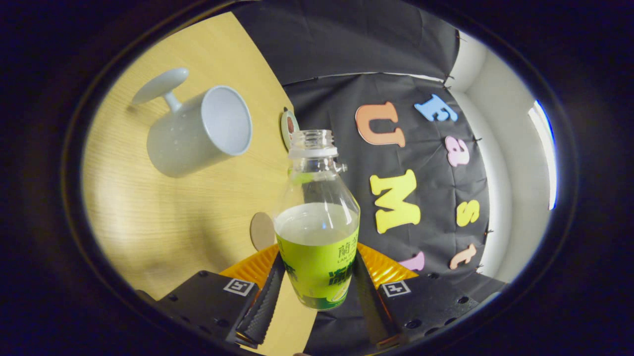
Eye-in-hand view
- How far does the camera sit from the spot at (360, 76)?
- 820 mm
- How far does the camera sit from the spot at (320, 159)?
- 102 mm
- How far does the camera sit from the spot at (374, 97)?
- 814 mm
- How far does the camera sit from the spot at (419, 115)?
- 804 mm
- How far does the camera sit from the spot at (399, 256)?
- 704 mm
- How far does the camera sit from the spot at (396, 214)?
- 758 mm
